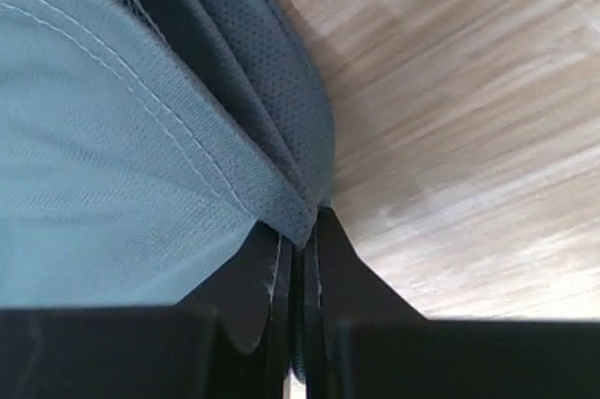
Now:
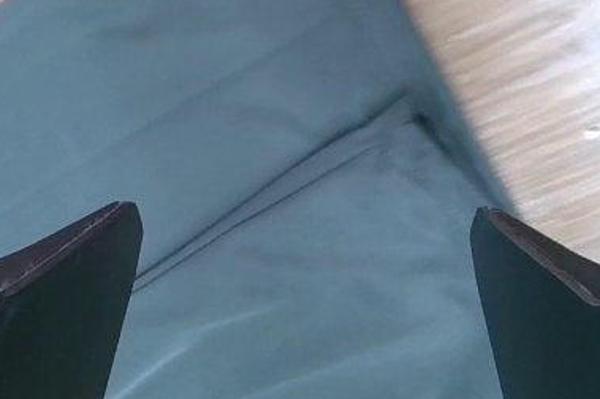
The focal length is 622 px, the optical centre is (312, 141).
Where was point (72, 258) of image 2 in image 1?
on the gripper
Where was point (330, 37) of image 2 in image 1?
out of view
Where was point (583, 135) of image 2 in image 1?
out of view
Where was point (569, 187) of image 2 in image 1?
out of view
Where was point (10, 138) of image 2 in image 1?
out of view
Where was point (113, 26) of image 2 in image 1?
out of view
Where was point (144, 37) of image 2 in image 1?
out of view
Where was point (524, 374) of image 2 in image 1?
on the gripper
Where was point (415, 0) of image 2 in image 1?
out of view
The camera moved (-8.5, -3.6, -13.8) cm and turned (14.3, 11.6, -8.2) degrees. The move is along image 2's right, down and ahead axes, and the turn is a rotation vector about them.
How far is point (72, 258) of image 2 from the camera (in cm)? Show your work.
In image 1: it moves with the camera, so can't triangulate
Depth ≈ 10.8 cm
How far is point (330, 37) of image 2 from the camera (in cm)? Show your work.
In image 1: out of view, so can't triangulate
Depth ≈ 25.9 cm
